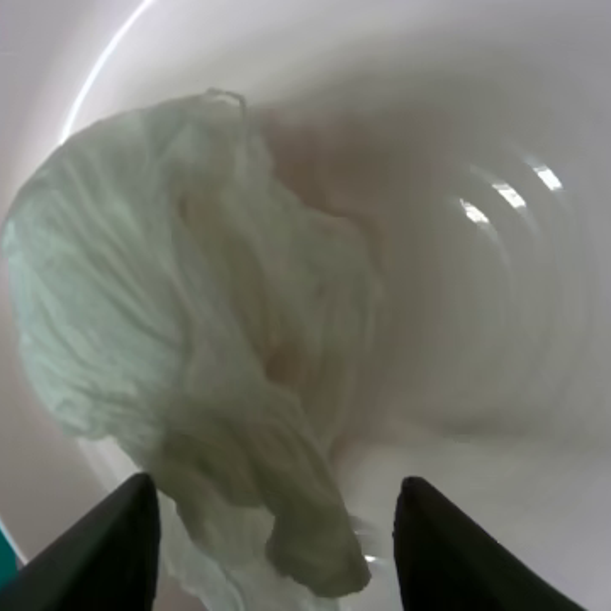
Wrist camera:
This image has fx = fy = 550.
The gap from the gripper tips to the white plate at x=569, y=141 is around 8.4 centimetres.
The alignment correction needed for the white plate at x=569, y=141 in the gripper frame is 5.4 centimetres to the right and 5.6 centimetres up.
